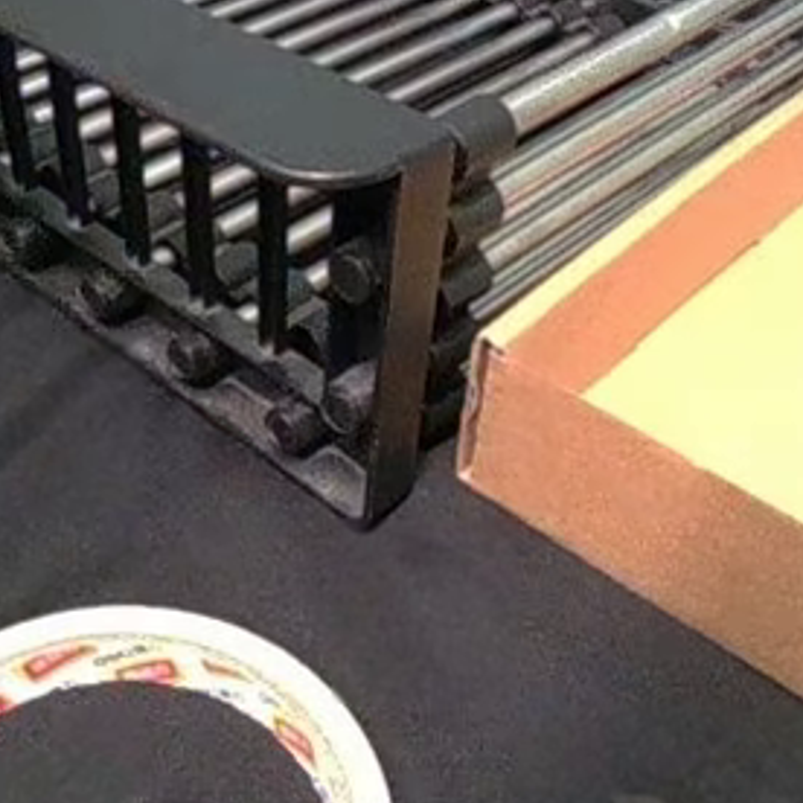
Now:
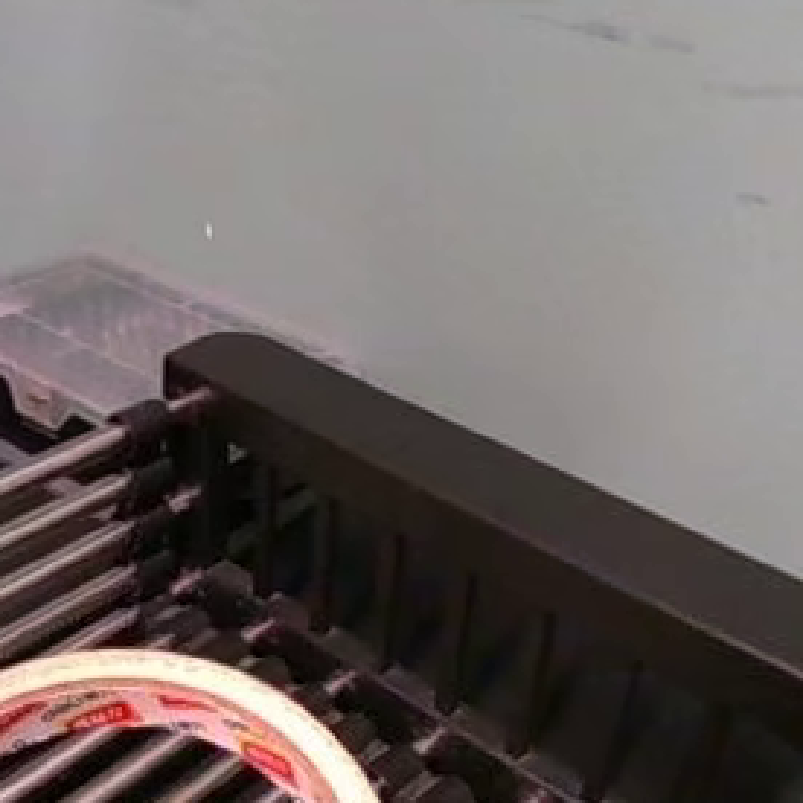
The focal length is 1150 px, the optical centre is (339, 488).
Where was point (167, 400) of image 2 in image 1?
out of view
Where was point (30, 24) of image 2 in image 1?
out of view
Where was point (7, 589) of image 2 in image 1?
out of view
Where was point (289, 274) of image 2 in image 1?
out of view
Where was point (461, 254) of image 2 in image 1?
out of view
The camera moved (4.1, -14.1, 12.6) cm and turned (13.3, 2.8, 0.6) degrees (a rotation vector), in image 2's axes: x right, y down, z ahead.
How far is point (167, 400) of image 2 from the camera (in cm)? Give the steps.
In image 1: out of view, so can't triangulate
Estimated depth ≈ 32.5 cm
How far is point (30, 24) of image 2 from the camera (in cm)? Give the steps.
In image 1: out of view, so can't triangulate
Estimated depth ≈ 47.6 cm
